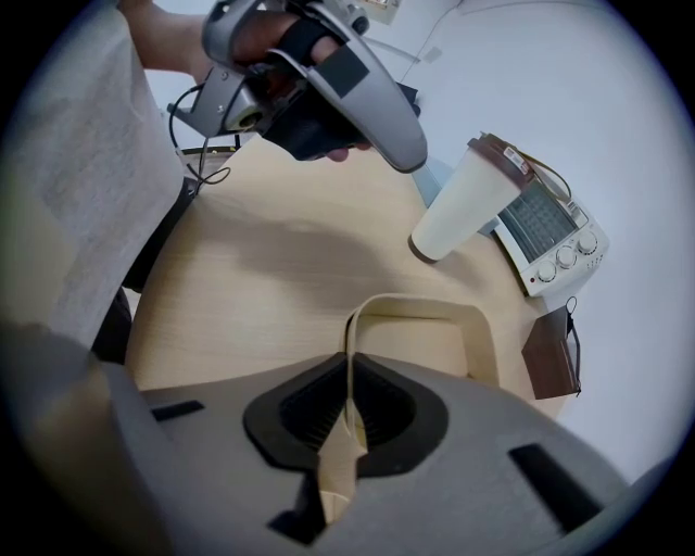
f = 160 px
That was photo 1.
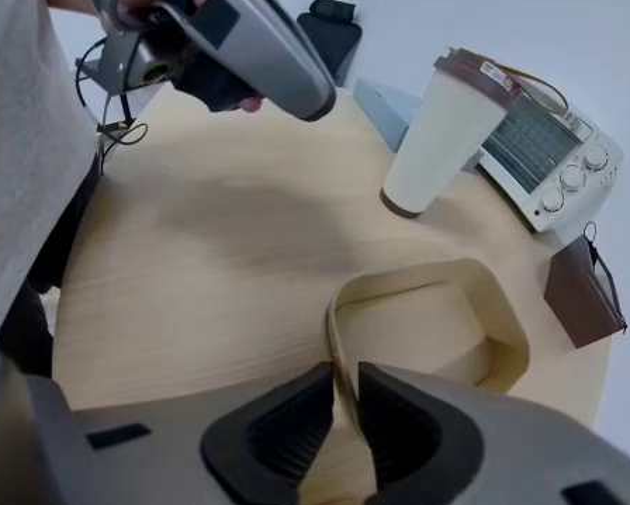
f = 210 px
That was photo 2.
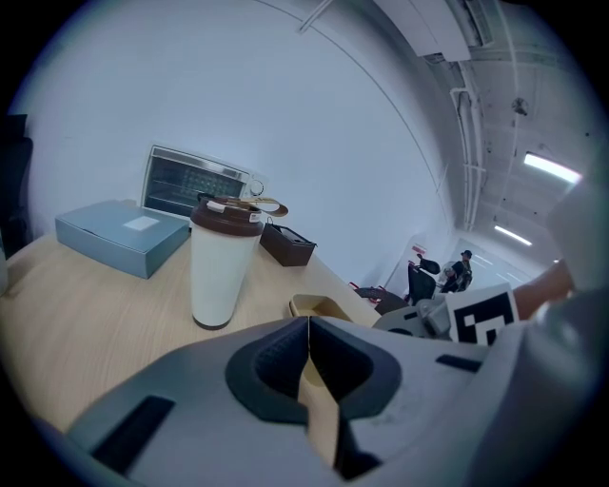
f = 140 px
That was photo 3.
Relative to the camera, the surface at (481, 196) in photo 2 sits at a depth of 14 inches.
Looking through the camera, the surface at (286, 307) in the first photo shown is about 6 inches away.
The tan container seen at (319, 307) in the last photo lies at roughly 12 inches from the camera.
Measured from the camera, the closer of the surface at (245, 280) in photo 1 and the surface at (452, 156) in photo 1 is the surface at (245, 280) in photo 1.
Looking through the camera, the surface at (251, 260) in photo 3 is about 18 inches away.
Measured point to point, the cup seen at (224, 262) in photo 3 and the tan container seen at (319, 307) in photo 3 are 9 inches apart.
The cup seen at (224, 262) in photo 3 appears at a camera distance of 6 inches.
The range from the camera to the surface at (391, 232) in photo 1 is 10 inches.
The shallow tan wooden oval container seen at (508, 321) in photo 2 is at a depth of 5 inches.
